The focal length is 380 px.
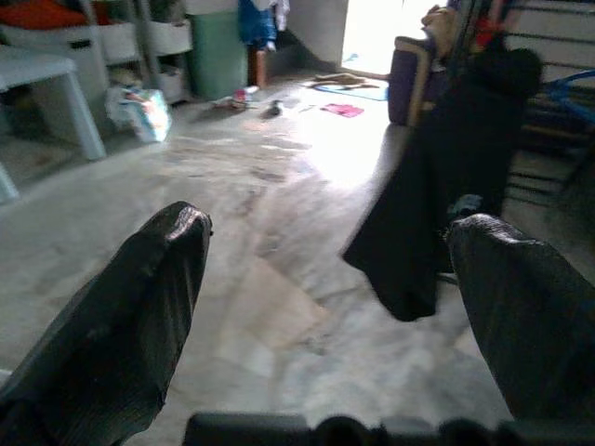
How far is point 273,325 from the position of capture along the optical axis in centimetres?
99.4

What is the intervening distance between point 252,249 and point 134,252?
1169 mm

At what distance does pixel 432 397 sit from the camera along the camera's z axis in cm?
85.1

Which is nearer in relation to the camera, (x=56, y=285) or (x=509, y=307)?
(x=509, y=307)

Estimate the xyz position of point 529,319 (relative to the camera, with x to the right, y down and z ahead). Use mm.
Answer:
(43, 19, 70)

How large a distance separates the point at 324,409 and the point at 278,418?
0.870 metres

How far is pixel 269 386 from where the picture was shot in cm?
86.4

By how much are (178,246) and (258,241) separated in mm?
1192

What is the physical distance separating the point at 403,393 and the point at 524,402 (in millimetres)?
885

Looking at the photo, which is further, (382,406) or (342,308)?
(342,308)

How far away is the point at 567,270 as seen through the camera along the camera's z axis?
7.1 centimetres

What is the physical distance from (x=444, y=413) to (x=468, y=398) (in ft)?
0.243

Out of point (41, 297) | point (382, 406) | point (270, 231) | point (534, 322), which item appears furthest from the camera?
point (270, 231)

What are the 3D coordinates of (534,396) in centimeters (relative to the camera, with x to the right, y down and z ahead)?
(4.5, 3.3, 7.1)

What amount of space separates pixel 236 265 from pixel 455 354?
65.5 centimetres

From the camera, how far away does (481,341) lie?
8.9cm

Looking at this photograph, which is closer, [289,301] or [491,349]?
[491,349]

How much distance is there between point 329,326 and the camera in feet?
3.270

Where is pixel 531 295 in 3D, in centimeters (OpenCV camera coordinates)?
(4.3, 1.4, 6.9)

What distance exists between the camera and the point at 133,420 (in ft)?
0.230

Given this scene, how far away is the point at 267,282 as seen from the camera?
111.6cm

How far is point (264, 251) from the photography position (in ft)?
4.019

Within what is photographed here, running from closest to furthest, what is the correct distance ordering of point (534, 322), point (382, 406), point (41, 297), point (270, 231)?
point (534, 322) → point (382, 406) → point (41, 297) → point (270, 231)
